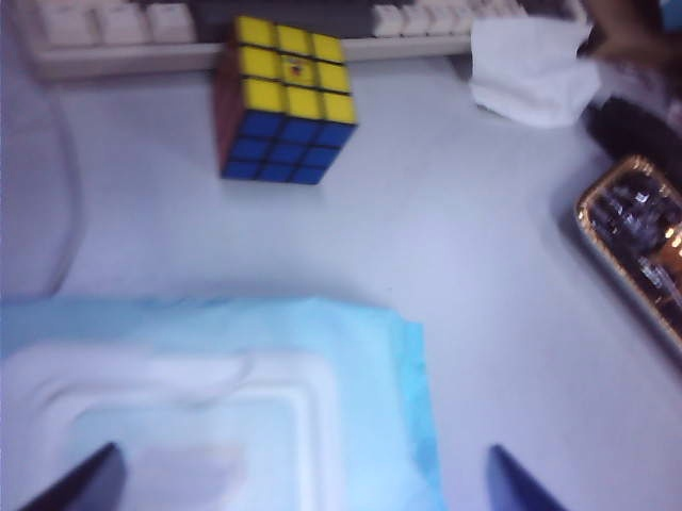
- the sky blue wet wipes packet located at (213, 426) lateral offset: Left: 3.7 centimeters.
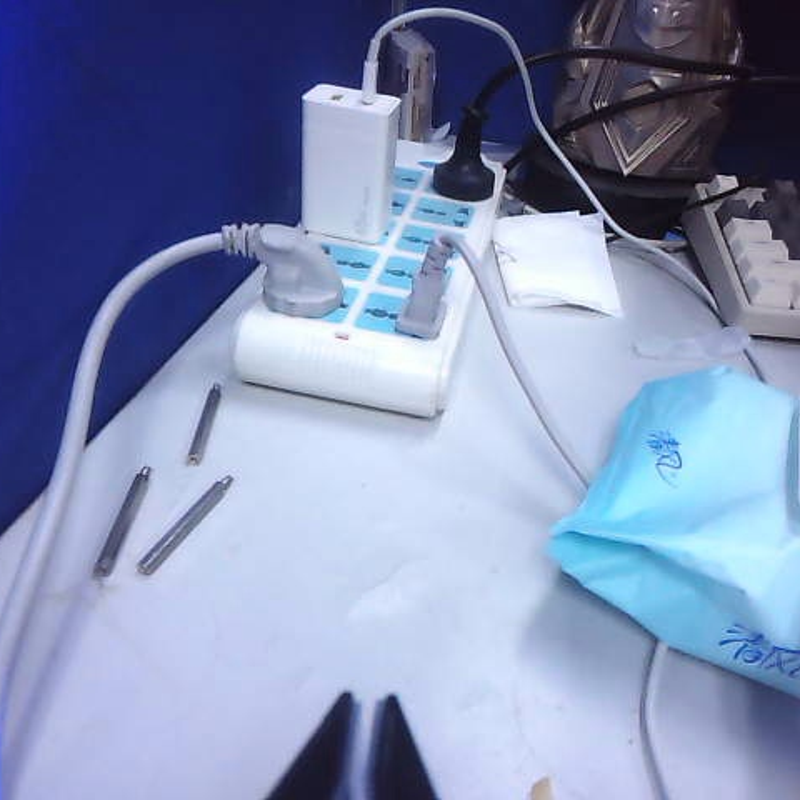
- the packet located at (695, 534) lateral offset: Right: 8.6 centimeters.
